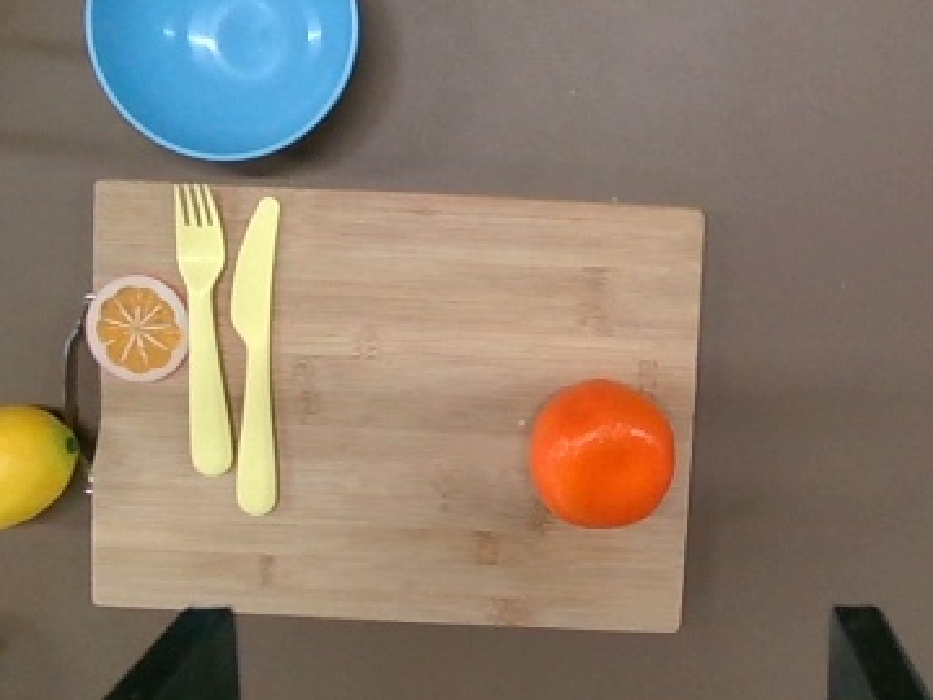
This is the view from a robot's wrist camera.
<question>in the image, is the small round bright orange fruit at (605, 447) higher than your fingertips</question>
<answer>Yep.</answer>
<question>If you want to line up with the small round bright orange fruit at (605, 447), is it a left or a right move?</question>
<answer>right</answer>
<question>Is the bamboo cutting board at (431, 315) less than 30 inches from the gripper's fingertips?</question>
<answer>Yep.</answer>
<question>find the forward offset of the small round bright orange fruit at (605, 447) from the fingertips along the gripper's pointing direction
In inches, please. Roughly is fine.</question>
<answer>13</answer>
